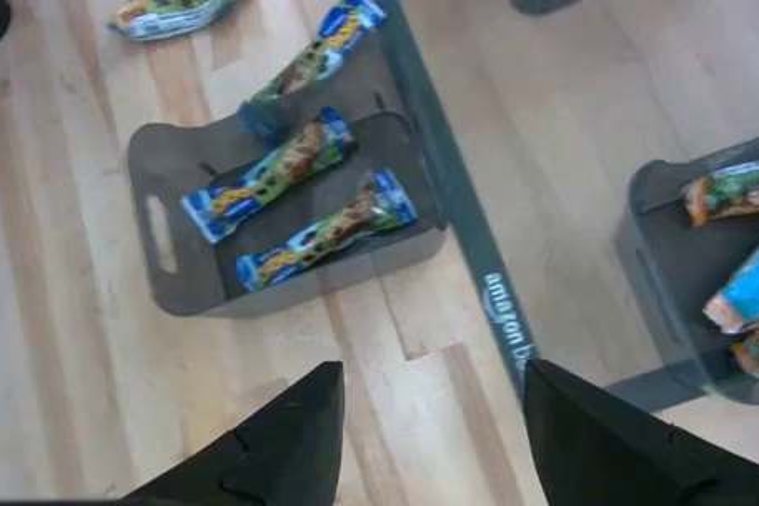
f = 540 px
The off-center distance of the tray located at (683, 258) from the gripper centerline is 18.0 centimetres to the right.
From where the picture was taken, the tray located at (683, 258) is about 35.4 centimetres away.
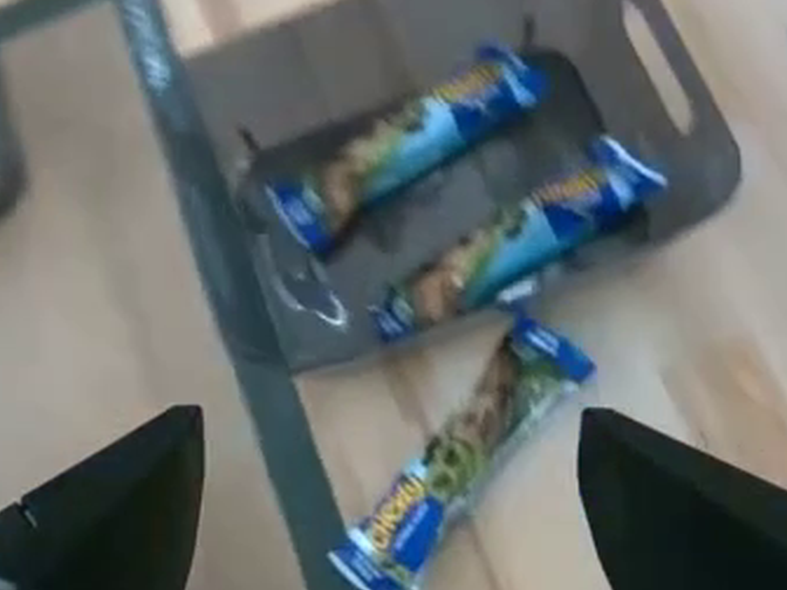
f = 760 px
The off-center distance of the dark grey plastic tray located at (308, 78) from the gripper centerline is 1.8 centimetres to the left.
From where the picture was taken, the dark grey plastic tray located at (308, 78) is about 35.8 centimetres away.
